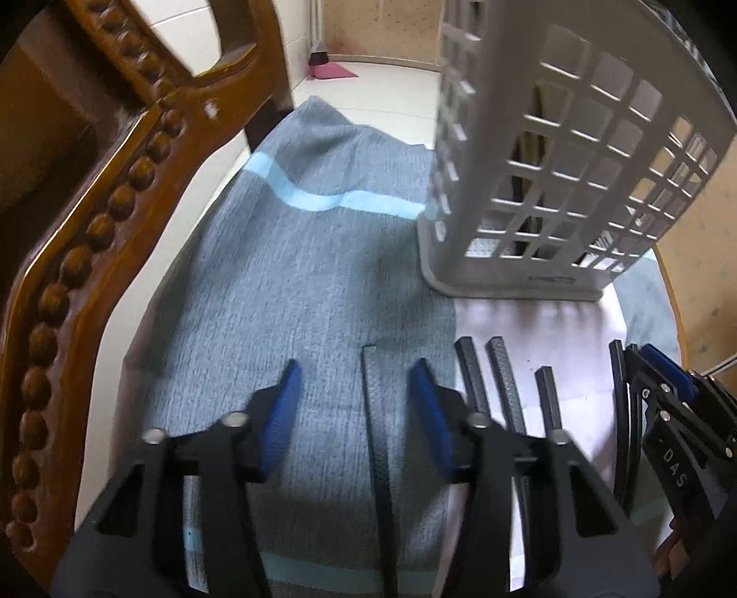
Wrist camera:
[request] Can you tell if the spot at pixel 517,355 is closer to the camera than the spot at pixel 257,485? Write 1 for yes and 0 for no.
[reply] 0
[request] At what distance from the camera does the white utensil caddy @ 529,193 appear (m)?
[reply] Relative to the camera, the white utensil caddy @ 529,193 sits at a depth of 0.080 meters.
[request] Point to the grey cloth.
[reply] 300,275
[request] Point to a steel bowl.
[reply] I can't find the steel bowl in this picture.
